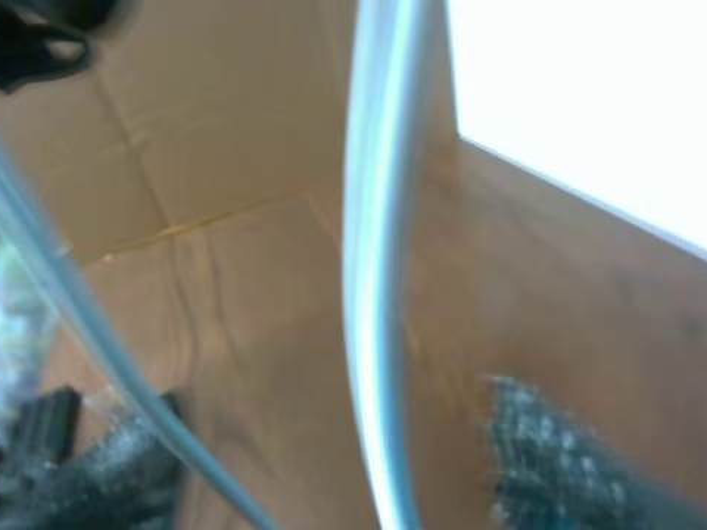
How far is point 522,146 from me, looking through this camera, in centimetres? 80.0 centimetres
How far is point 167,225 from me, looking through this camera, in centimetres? 87.0 centimetres
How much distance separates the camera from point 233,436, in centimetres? 47.7 centimetres
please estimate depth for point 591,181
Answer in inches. 26.9 inches
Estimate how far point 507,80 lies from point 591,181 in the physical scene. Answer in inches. 8.7 inches
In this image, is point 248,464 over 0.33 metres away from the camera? yep
